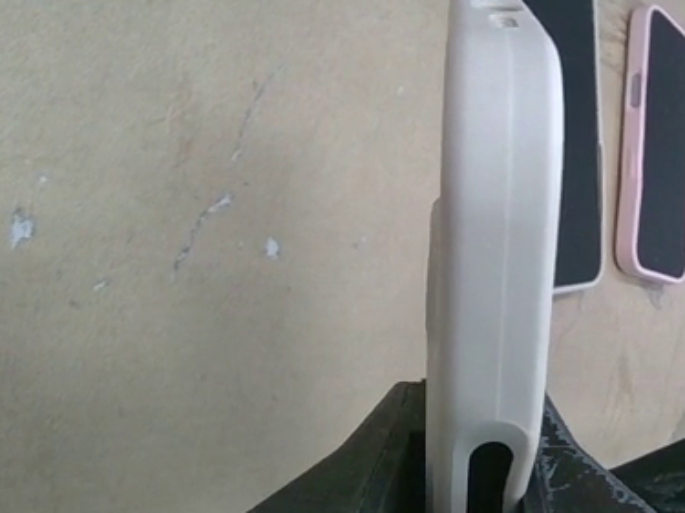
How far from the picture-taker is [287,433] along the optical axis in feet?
0.822

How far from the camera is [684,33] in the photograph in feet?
1.429

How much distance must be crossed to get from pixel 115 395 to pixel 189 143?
0.228 ft

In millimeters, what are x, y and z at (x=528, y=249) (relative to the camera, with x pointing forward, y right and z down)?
(82, 20, -1)

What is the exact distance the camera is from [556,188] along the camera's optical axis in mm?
81

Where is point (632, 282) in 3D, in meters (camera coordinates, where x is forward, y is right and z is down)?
(0.412, 0.160, 0.014)

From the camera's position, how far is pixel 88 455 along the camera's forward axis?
20.9 cm

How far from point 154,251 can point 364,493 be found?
0.143 metres

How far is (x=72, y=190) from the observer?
0.208 m

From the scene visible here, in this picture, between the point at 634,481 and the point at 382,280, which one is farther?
the point at 382,280

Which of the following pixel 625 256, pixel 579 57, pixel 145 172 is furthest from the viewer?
pixel 625 256

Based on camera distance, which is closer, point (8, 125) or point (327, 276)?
point (8, 125)

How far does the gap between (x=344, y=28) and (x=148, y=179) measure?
8.9cm

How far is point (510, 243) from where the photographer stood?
0.082 meters

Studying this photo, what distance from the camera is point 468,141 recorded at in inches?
3.16

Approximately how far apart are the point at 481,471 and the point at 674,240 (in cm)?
38.0

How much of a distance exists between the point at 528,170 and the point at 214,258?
0.536 feet

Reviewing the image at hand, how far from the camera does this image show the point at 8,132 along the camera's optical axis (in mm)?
198

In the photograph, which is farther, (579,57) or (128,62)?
(579,57)

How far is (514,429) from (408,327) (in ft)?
0.660

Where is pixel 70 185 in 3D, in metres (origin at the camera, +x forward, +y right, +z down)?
(0.207, -0.063, -0.017)

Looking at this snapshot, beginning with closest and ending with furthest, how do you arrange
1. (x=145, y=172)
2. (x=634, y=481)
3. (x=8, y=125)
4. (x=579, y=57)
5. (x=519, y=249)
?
(x=519, y=249) → (x=634, y=481) → (x=8, y=125) → (x=145, y=172) → (x=579, y=57)

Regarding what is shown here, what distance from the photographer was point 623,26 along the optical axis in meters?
0.408
